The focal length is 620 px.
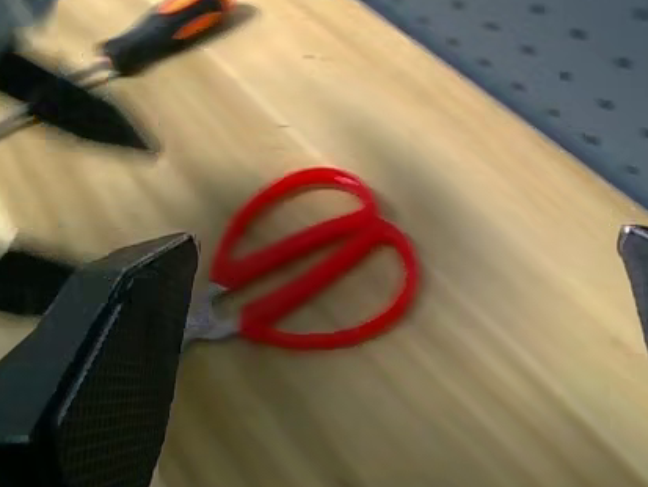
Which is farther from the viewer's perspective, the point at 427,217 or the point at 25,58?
the point at 427,217

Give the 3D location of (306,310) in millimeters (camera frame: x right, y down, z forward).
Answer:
(-7, 28, 267)

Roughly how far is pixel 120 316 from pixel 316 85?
285mm

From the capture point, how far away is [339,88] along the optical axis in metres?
0.338

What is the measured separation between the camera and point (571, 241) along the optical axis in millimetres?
276

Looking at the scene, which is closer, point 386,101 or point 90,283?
point 90,283

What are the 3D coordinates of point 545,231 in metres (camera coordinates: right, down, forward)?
(0.102, -0.005, 0.280)

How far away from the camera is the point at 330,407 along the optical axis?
0.796ft

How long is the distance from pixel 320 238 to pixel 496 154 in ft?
0.329

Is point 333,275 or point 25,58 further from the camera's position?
point 333,275

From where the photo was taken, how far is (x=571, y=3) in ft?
0.885

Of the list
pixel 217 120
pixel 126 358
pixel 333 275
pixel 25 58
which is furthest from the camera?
pixel 217 120

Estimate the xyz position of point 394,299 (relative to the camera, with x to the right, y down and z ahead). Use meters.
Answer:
(0.030, 0.023, 0.264)

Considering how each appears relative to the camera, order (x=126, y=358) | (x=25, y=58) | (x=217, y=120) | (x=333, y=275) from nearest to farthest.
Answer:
(x=126, y=358)
(x=25, y=58)
(x=333, y=275)
(x=217, y=120)

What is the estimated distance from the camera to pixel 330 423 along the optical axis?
0.784 feet

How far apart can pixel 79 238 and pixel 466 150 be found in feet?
0.630

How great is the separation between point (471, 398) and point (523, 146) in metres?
0.134

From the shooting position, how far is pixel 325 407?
0.243m

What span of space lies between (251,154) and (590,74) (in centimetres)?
17.2

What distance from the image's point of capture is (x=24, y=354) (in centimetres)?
6.8

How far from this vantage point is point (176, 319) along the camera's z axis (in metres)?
0.095

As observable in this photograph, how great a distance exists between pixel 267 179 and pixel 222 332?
0.274 feet

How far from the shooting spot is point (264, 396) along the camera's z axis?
0.246 metres
